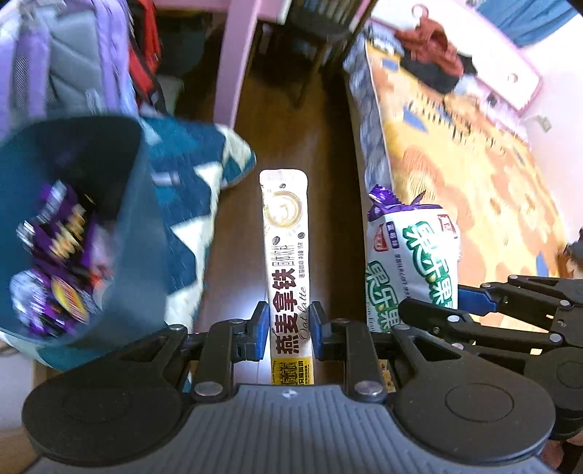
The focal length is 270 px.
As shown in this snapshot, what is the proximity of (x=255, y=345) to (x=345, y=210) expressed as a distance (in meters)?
1.02

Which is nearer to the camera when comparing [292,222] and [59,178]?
[292,222]

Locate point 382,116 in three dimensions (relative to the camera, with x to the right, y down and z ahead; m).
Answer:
(0.313, -0.420, 0.802)

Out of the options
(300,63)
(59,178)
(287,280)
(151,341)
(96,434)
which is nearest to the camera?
(96,434)

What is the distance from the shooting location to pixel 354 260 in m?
1.00

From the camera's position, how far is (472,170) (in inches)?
31.92

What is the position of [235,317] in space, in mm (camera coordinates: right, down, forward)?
(-161, 226, 805)

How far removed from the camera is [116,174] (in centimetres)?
28.6

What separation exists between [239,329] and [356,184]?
1.13m

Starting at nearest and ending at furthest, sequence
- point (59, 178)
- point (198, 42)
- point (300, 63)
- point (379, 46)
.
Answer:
point (59, 178) < point (198, 42) < point (379, 46) < point (300, 63)

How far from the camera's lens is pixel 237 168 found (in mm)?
765

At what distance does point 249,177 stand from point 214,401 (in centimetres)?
101.1

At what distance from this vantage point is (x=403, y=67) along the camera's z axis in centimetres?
102.1

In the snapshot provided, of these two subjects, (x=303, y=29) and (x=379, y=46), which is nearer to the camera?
(x=303, y=29)

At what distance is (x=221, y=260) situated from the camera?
2.831 feet

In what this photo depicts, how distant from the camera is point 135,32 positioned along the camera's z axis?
37.4 centimetres

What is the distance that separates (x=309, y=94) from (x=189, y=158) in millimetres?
1055

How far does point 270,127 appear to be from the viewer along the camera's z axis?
1.15m

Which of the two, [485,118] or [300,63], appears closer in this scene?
[485,118]

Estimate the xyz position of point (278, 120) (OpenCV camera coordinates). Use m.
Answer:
(-0.042, -0.570, 1.184)

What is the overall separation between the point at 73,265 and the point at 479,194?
1084mm

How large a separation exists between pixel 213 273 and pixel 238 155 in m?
0.37

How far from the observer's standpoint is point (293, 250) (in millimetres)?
135
